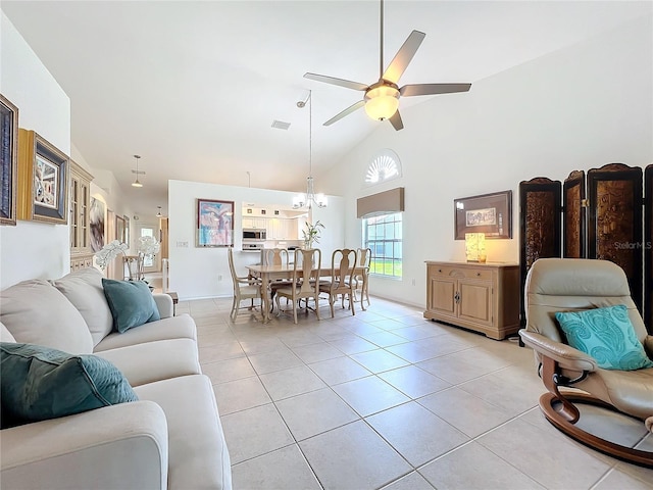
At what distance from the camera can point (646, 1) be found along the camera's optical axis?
8.28 ft

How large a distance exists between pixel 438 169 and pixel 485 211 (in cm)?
112

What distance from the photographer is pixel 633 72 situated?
271 centimetres

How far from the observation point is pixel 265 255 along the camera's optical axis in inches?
214

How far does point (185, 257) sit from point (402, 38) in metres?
5.23

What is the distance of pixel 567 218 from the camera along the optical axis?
302 centimetres

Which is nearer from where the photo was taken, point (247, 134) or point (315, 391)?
point (315, 391)

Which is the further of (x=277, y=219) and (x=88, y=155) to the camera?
(x=277, y=219)

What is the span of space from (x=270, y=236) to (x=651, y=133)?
24.2 ft

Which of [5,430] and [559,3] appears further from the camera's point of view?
[559,3]

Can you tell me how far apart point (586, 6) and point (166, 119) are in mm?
5846

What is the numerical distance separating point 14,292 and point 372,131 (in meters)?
6.08

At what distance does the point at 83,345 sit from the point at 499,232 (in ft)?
14.5

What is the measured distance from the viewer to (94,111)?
4.59 m

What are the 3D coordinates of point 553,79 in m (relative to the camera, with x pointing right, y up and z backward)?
(2.67, 1.95, -3.24)

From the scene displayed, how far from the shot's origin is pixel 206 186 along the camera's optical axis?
591cm

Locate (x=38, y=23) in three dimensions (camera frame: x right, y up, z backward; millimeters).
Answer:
(-3195, 2449, -3062)

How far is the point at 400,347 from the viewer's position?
3.03 meters

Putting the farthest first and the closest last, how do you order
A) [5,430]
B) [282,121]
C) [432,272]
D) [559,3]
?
[282,121], [432,272], [559,3], [5,430]

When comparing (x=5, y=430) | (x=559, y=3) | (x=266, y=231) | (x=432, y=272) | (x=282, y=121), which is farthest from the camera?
(x=266, y=231)

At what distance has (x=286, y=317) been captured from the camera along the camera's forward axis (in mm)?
4285

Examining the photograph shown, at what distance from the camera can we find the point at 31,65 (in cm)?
191

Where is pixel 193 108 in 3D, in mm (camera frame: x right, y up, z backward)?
(-2306, 2359, -4785)
